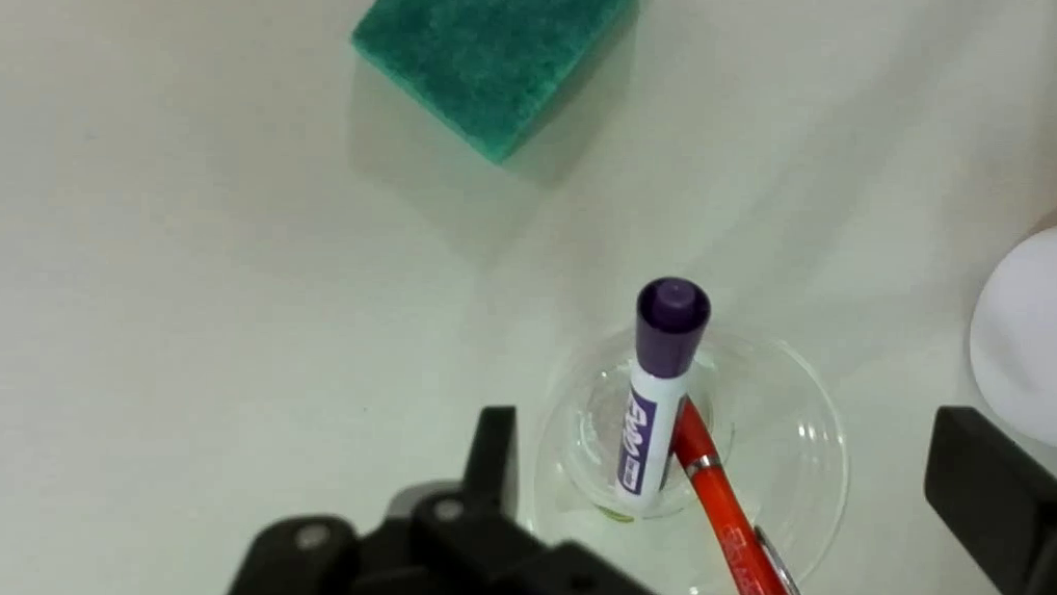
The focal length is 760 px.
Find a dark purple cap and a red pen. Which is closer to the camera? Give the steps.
Dark purple cap: at (670, 302), depth ≈ 18.6 cm
Red pen: at (754, 572), depth ≈ 22.7 cm
Compare the depths: 18.6 < 22.7
Closer: dark purple cap
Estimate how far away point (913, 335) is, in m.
0.303
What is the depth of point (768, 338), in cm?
29.4
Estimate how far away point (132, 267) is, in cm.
25.9
